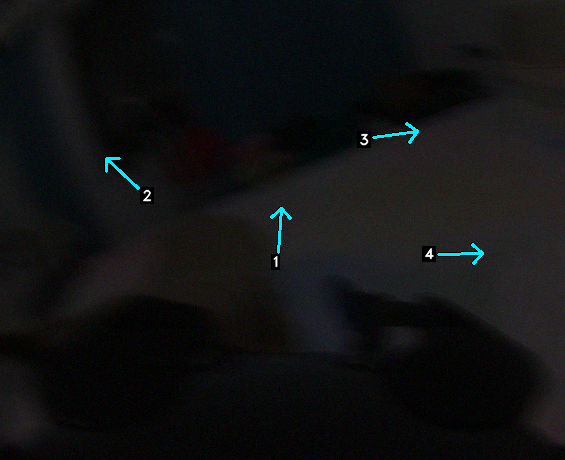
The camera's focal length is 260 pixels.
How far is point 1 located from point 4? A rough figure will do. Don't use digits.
thirty-nine centimetres
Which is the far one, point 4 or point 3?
point 3
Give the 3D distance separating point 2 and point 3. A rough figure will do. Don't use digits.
one hundred ninety-two centimetres
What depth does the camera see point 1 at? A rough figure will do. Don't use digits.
fifty-five centimetres
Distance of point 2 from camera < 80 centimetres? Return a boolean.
false
